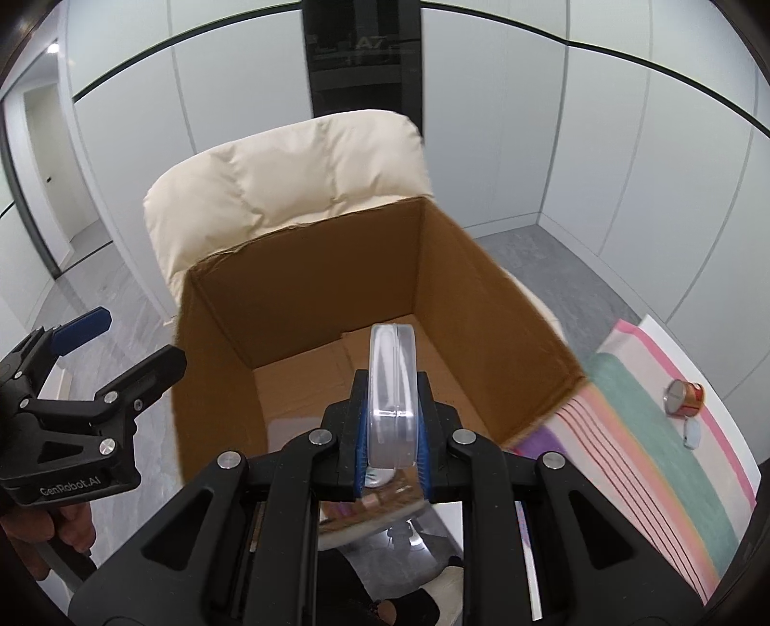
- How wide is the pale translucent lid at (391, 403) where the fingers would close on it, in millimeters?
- About 16mm, judging by the image.
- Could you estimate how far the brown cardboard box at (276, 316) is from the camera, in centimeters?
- The brown cardboard box at (276, 316) sits about 36.8cm away.
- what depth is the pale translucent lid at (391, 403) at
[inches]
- The pale translucent lid at (391, 403) sits about 3.6in away.
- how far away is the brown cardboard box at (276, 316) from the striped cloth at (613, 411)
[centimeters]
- About 48.7cm, straight-line.
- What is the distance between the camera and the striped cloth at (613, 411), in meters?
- About 0.305m from the camera.
